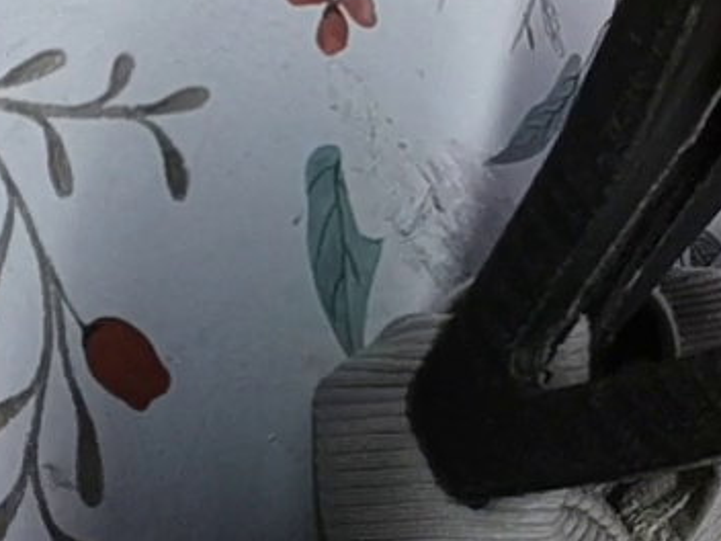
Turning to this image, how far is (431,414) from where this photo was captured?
0.249ft

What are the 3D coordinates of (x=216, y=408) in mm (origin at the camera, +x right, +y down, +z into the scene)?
(-17, 16, 80)

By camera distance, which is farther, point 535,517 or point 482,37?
point 482,37

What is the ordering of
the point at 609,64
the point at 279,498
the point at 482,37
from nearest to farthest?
the point at 609,64
the point at 279,498
the point at 482,37

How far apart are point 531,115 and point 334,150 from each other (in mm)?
42

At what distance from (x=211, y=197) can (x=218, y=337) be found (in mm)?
16

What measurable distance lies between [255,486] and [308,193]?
37mm

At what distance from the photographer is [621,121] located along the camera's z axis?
63 mm

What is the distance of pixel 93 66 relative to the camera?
7.2 centimetres

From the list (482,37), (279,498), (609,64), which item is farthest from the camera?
(482,37)

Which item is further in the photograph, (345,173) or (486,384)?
(345,173)

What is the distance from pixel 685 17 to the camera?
5.8cm

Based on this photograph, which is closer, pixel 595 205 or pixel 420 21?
pixel 595 205

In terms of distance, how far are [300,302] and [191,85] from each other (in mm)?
30

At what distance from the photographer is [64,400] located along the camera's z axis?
6.9 cm

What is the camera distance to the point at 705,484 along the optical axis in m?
0.09

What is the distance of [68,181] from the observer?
0.07 metres

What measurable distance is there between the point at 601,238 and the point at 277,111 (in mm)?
43

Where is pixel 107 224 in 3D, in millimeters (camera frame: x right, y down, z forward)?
(-28, -5, 73)

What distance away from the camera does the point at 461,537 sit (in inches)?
2.87

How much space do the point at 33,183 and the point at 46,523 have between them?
35 mm

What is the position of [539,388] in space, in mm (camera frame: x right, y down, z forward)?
(18, 12, 68)

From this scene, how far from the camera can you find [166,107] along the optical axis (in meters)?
0.08
